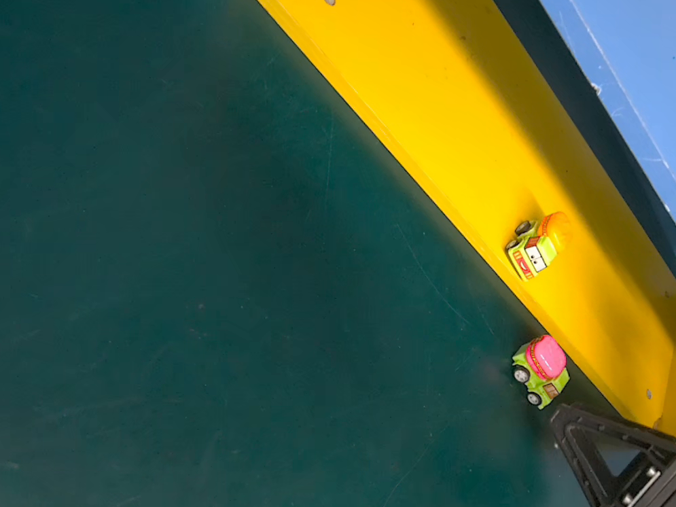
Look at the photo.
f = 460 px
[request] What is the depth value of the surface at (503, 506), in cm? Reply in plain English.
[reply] About 28.8 centimeters from the camera.
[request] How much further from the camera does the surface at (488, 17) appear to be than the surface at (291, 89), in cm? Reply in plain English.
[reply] The surface at (488, 17) is 10.0 centimeters farther back.
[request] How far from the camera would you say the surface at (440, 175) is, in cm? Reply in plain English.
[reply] About 33.6 centimeters from the camera.
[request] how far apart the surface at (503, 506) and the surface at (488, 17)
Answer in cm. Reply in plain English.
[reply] About 37.0 centimeters apart.
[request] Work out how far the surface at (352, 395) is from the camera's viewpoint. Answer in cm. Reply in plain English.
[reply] About 26.4 centimeters.
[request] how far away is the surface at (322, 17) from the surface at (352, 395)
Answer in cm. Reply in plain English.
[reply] ~22.2 centimeters
